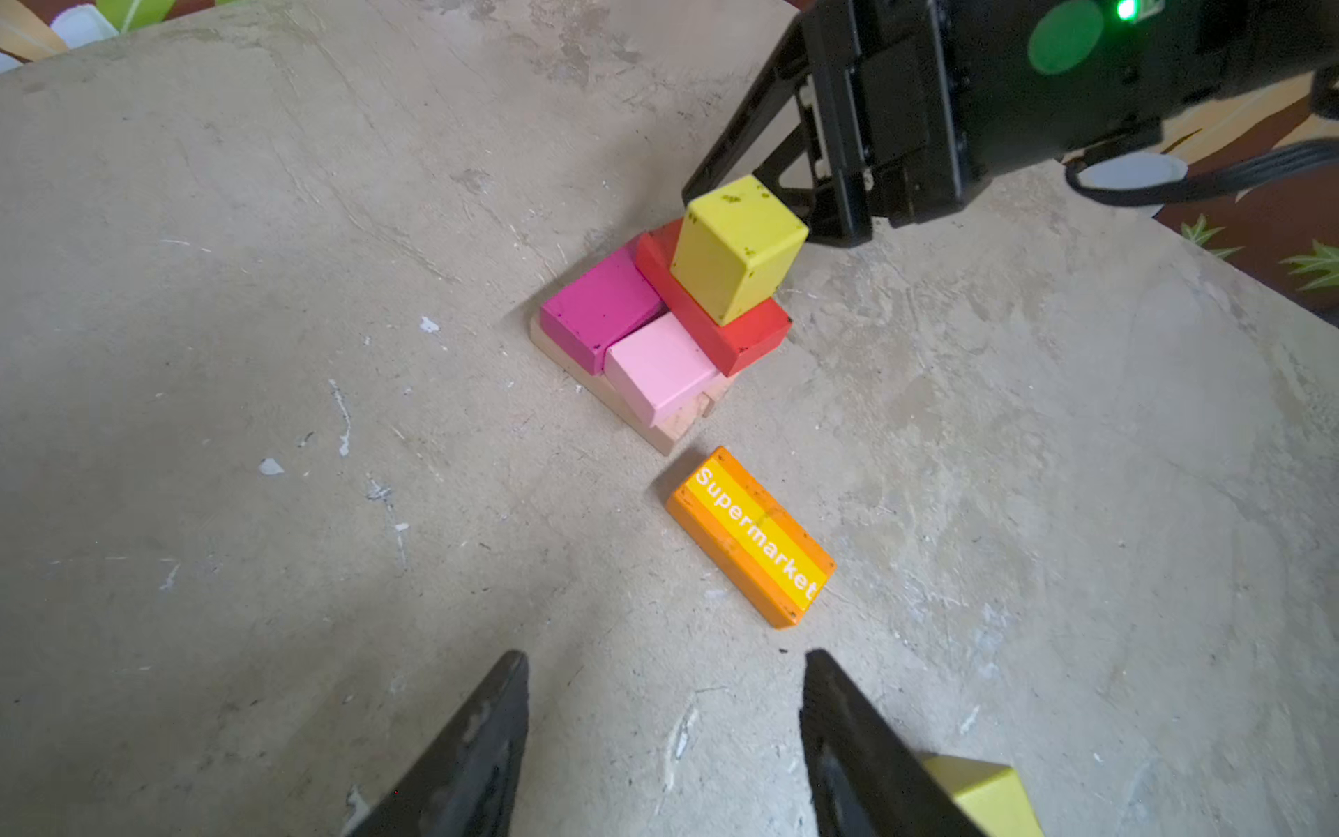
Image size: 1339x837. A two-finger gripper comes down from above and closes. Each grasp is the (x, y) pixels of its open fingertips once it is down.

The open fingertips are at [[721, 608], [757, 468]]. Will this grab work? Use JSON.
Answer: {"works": true}

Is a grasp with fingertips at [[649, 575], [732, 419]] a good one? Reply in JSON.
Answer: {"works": false, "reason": "blocked"}

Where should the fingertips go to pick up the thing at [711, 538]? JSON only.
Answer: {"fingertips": [[699, 591], [783, 492]]}

